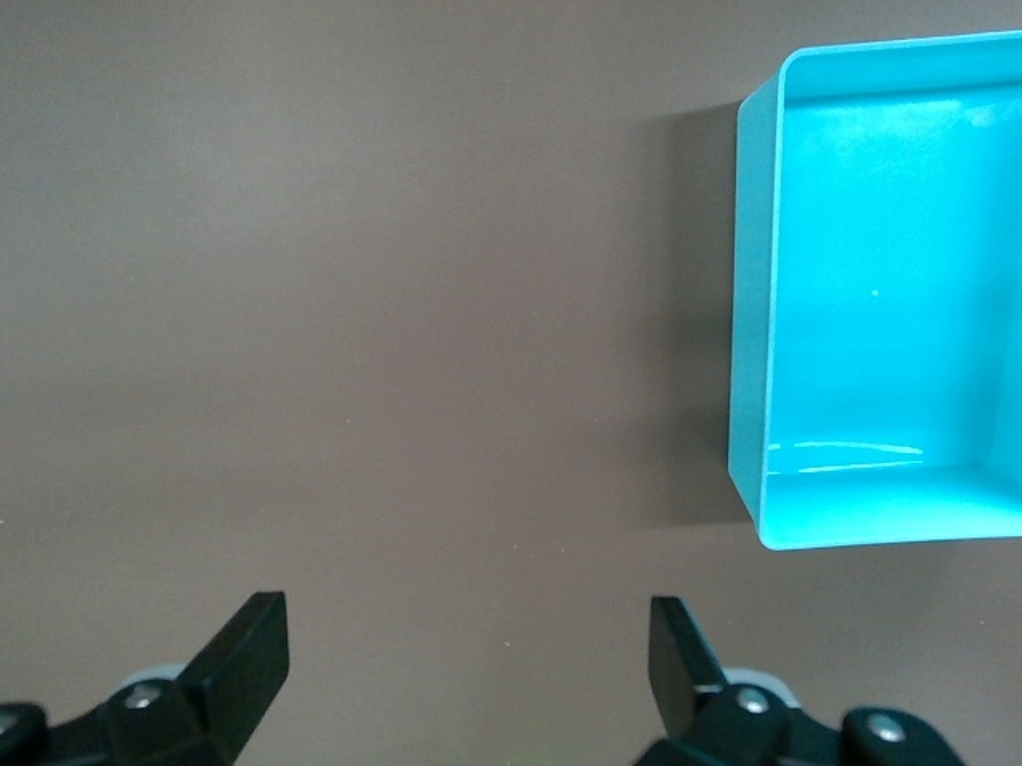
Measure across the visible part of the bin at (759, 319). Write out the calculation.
True span ≈ 32.0 cm
Edge pixels: (875, 43), (875, 543)
Span in pixels = 543 − 43 = 500 px
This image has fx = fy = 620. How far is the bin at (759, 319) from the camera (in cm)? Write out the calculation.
Depth = focal length × true span / span in pixels = 620 × 32.0 / 500 = 39.7 cm
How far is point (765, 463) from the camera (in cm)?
42.7
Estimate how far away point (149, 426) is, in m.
0.522
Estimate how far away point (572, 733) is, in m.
0.605
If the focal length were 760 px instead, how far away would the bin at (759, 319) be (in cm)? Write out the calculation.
Depth = focal length × true span / span in pixels = 760 × 32.0 / 500 = 48.6 cm
